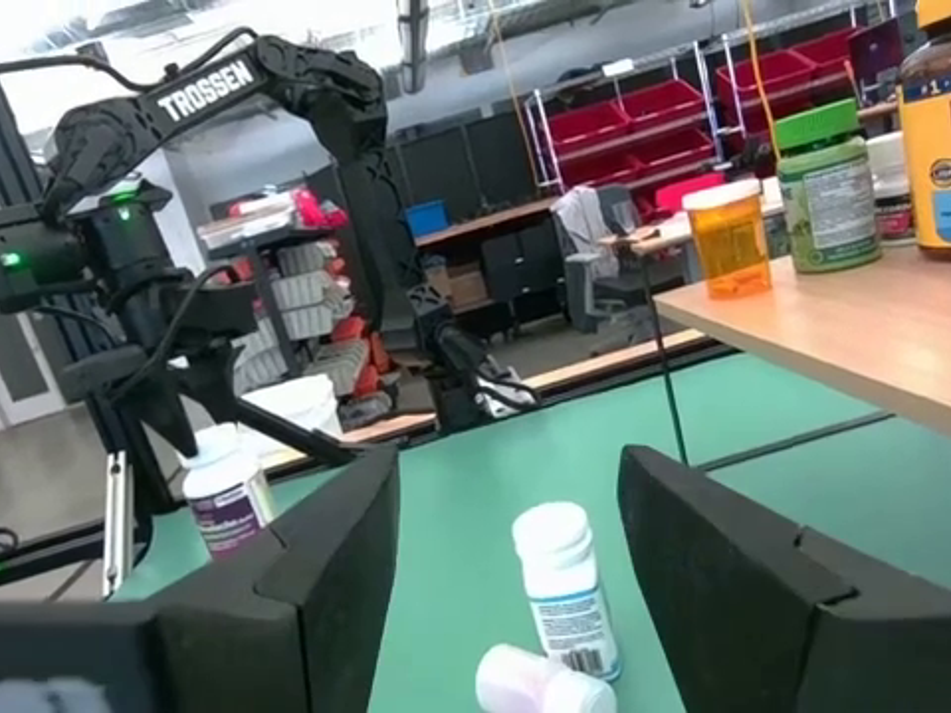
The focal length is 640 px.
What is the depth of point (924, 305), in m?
0.286
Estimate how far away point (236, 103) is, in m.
0.580
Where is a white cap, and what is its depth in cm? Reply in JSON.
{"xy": [728, 195], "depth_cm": 38.8}
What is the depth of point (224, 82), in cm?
56.5
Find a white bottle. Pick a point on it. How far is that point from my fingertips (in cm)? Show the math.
Where the fingertips would meet: pixel (508, 468), depth: about 10.9 cm
White bottle: pixel (551, 527), depth: about 32.2 cm
Forward = object depth - fingertip depth = 32.2 - 10.9 = 21.3 cm
Right of the fingertips: about 4.3 cm
Down from the fingertips: about 6.6 cm
Straight-line distance = sqrt(forward^2 + right^2 + down^2) = sqrt(21.3^2 + 4.3^2 + 6.6^2) = 22.7 cm
